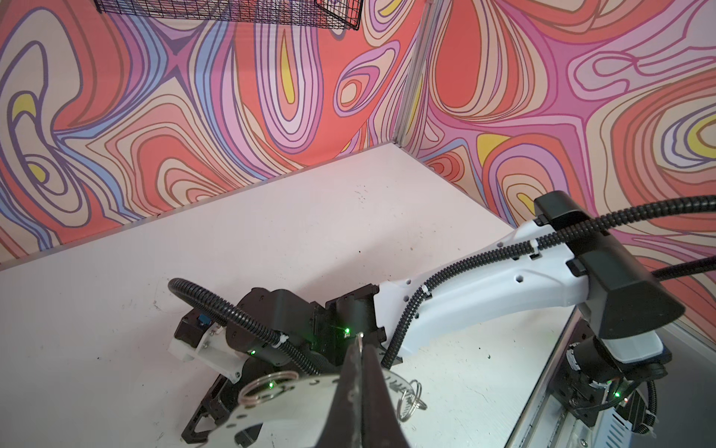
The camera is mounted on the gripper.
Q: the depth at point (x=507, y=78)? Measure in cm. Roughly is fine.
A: It's about 67 cm away.
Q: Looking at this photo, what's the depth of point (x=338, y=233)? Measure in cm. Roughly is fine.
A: It's roughly 61 cm from the lens.
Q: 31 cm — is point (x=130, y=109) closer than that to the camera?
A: Nope.
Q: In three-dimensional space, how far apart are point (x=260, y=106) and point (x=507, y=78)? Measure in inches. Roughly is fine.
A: My estimate is 26 in.
